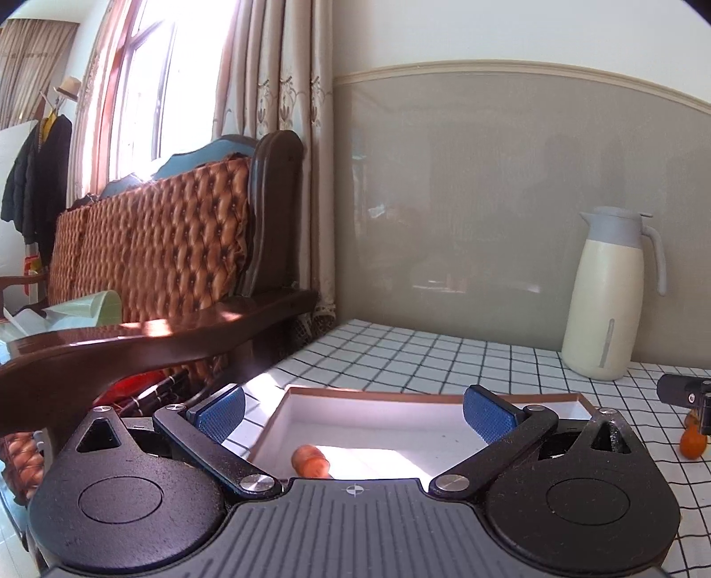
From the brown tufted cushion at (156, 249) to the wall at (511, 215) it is 31.0 inches.
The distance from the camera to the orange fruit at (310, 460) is 9.8 inches.
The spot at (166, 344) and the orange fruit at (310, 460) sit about 9.5 inches from each other.
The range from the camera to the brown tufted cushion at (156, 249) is 27.5 inches.
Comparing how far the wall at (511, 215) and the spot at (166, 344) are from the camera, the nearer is the spot at (166, 344).
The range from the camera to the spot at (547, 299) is 21.8 inches.
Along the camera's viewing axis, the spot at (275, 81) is 24.4 inches out.
